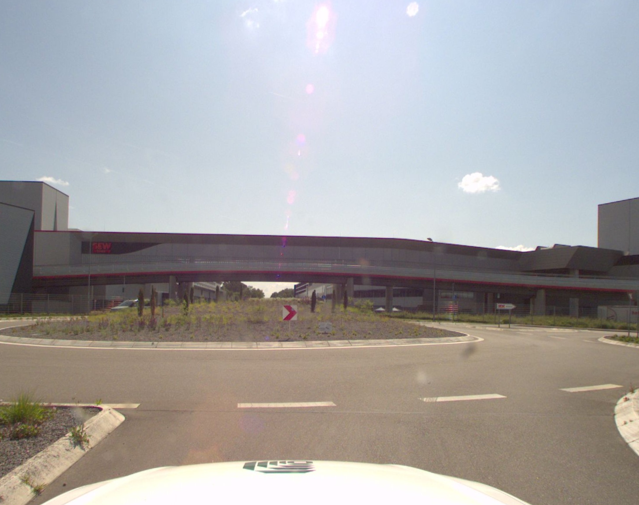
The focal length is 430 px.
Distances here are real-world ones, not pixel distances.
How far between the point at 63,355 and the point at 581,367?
43.4 feet

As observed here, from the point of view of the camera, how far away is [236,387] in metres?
7.11

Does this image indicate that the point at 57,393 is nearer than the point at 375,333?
Yes

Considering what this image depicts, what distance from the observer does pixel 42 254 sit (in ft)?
213

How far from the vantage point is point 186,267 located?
56788 millimetres

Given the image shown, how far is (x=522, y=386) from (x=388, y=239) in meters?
64.4

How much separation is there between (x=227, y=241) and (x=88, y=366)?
2426 inches

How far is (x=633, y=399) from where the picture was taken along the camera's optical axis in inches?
264

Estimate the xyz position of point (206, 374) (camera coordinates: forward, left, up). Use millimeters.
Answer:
(8255, 2320, -2443)

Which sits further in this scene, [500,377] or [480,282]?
[480,282]

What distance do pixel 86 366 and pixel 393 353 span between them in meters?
8.07

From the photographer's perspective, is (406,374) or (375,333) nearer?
(406,374)

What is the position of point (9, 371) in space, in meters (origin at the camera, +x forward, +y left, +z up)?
(8.16, 6.58, -2.45)

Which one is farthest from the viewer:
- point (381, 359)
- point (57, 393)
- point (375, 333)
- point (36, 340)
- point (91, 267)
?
point (91, 267)

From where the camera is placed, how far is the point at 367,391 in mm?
7327

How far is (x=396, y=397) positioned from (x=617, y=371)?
6.83 m

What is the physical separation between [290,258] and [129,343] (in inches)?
2296

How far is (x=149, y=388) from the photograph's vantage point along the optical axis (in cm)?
689

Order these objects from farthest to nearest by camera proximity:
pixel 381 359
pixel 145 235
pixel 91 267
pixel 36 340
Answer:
1. pixel 145 235
2. pixel 91 267
3. pixel 36 340
4. pixel 381 359

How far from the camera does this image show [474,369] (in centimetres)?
997

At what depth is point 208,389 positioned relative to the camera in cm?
697

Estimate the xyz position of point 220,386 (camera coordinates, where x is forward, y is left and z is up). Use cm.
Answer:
(715, 176, -232)

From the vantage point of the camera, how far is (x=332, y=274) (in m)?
59.1
